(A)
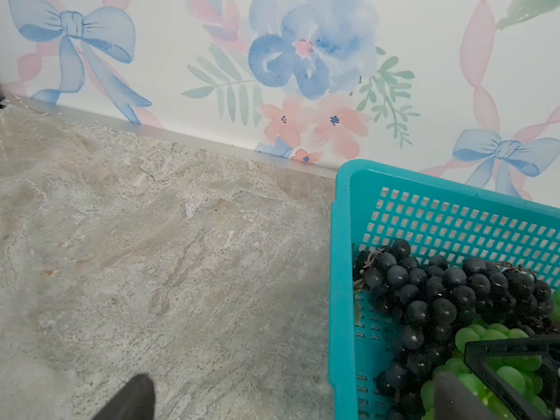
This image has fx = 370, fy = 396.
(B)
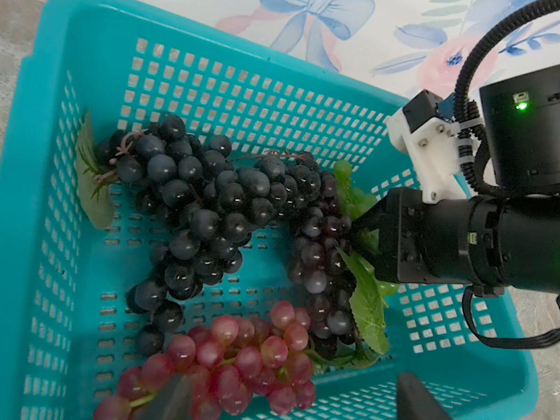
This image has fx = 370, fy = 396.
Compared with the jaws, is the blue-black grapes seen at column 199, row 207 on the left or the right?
left
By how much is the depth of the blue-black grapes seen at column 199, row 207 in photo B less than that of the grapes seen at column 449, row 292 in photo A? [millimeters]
84
